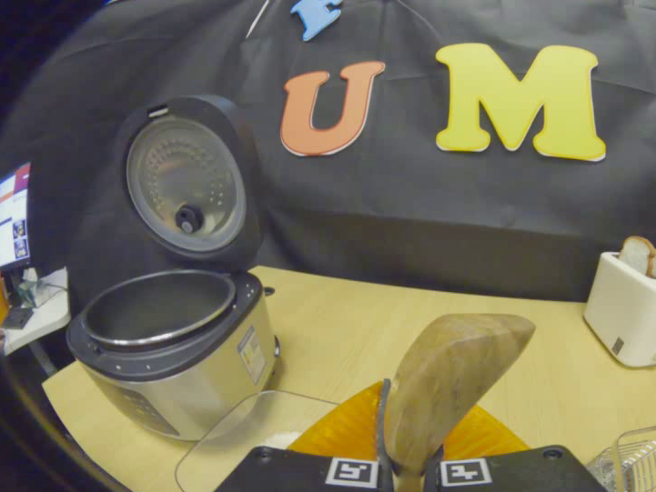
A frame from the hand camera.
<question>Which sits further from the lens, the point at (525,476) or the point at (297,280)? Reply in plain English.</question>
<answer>As for the point at (297,280) and the point at (525,476), the farther away is the point at (297,280).</answer>
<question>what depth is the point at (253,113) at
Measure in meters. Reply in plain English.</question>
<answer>From the lens, the point at (253,113) is about 0.907 metres away.</answer>
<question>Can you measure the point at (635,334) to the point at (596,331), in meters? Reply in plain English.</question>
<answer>The real-world distance between the point at (635,334) and the point at (596,331) is approximately 0.128 metres.</answer>
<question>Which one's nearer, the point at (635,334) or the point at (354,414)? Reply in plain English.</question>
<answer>Looking at the point at (635,334) and the point at (354,414), what sits nearer the lens is the point at (354,414).</answer>
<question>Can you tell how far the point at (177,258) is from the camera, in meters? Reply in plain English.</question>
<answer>By my estimate, the point at (177,258) is 0.454 metres from the camera.</answer>
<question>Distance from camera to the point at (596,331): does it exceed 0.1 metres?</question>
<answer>Yes</answer>
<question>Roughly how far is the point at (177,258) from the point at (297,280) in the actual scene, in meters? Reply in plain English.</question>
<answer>From the point at (177,258) to the point at (297,280) it is 0.382 metres.</answer>
